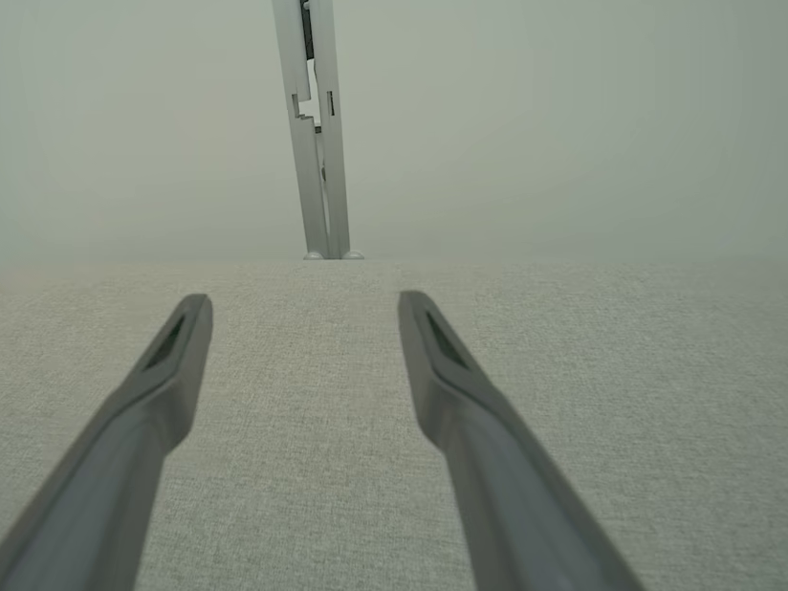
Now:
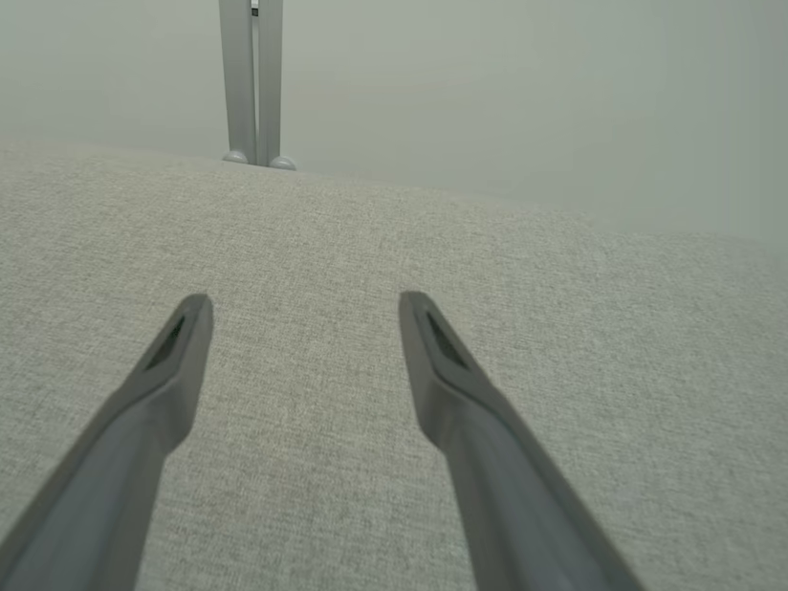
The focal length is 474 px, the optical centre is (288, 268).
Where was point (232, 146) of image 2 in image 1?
[310, 248]
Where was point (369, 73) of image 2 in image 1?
[417, 176]
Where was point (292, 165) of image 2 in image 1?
[361, 256]
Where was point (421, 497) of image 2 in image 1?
[557, 435]
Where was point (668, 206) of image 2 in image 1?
[694, 242]
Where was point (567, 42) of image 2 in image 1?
[573, 130]
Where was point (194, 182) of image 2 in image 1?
[324, 276]
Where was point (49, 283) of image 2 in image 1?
[266, 351]
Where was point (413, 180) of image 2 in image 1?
[468, 254]
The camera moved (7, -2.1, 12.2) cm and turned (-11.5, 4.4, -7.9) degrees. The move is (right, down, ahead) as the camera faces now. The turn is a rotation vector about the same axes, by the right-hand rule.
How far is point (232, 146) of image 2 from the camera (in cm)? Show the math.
In image 1: (310, 248)
Lens distortion: small
Without the rotation = (310, 248) rotated by (11.5, -4.4, 7.9) degrees = (283, 152)
Parallax in x = 283 − 232 = 51 px
Pixels from centre = 283 − 288 = -5 px
Depth = (focal length × move right − pixels from centre × move ahead) ÷ parallax = (474 × 7 − (-5) × 12.2) ÷ 51 = (3318 − (-61)) ÷ 51 = 3379 ÷ 51 = 66.3 cm
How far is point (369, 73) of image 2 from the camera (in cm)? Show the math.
In image 1: (417, 176)
Lens distortion: small
Without the rotation = (417, 176) rotated by (11.5, -4.4, 7.9) degrees = (403, 92)
Parallax in x = 403 − 369 = 34 px
Pixels from centre = 403 − 288 = 115 px
Depth = (focal length × move right − pixels from centre × move ahead) ÷ parallax = (474 × 7 − 115 × 12.2) ÷ 34 = (3318 − 1403) ÷ 34 = 1915 ÷ 34 = 56.3 cm
